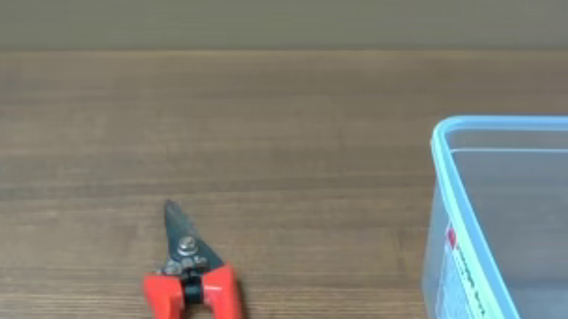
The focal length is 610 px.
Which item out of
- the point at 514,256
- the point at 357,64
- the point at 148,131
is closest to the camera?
the point at 514,256

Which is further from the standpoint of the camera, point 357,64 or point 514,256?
point 357,64

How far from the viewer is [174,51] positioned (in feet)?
2.04

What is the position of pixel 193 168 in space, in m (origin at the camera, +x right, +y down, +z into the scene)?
(-0.067, 0.007, 0.441)

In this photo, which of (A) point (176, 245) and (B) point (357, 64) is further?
(B) point (357, 64)

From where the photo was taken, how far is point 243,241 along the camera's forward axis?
1.230 ft

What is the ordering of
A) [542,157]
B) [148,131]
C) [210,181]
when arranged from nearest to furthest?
[542,157] → [210,181] → [148,131]

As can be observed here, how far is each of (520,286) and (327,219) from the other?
119mm

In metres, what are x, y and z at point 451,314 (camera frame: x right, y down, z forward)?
(0.072, 0.067, 0.265)

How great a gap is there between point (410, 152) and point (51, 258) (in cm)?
26.8

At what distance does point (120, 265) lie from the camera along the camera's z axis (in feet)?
1.16

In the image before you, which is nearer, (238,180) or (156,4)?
(238,180)

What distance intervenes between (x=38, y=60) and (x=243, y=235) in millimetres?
348

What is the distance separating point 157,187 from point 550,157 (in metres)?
0.25

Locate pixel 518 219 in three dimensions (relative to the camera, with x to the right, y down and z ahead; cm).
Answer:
(11.8, 3.1, 31.8)

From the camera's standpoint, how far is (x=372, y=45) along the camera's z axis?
2.087ft

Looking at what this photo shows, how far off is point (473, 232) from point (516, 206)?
99 millimetres

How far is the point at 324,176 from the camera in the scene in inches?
17.23

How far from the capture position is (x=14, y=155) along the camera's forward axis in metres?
0.45

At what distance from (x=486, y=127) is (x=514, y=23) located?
1.256 feet

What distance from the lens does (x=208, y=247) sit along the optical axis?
366mm

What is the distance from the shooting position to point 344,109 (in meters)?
0.52

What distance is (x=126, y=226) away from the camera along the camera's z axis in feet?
1.26
